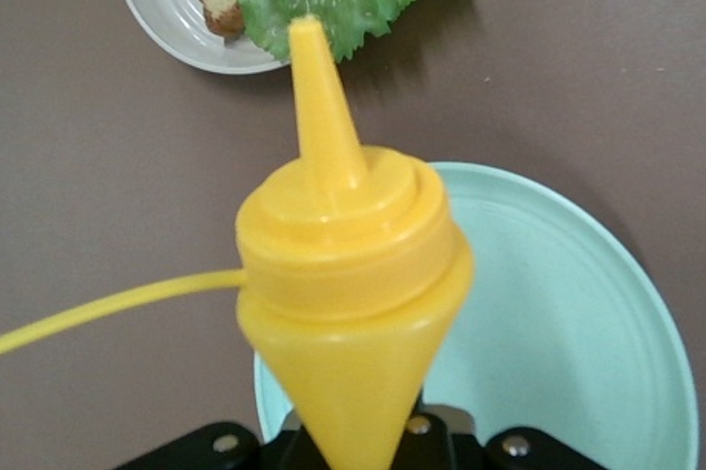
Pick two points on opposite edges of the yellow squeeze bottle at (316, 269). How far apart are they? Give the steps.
Actual size ≈ 3.8 cm
Edge pixels: (238, 247), (458, 309)
Size in the image = √((458 − 238)² + (309 − 247)²) = 229 px
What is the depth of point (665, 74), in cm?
24.5
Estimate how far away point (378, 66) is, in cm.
29.5
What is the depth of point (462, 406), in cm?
26.9
